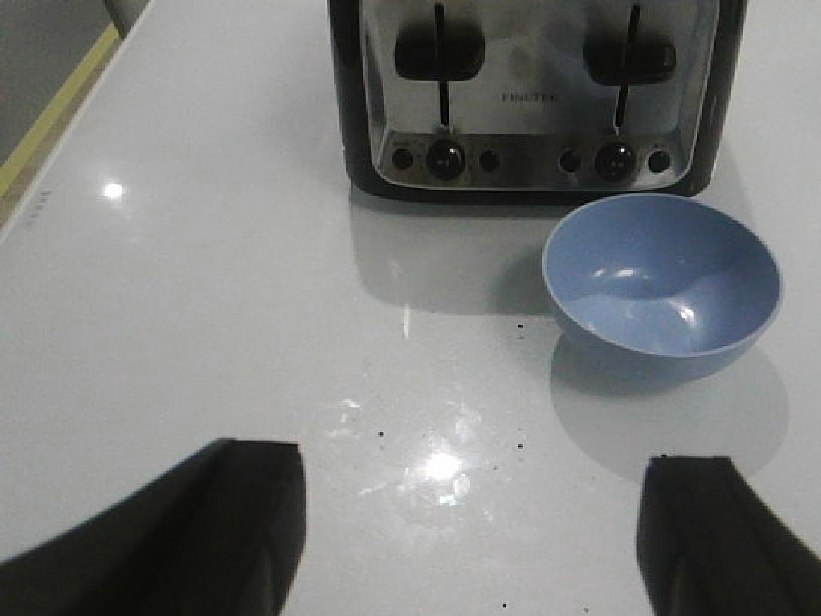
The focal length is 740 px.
If one arm comes in from the left edge of the photo and another from the right, which arm is farther from the blue bowl at [665, 289], left or right?
[a] left
[b] right
Answer:
[a]
To centre the blue bowl at [665, 289] in the photo, should the blue bowl at [665, 289] be slid left or right, as seen from the camera?
[a] right
[b] left
Answer:
[b]
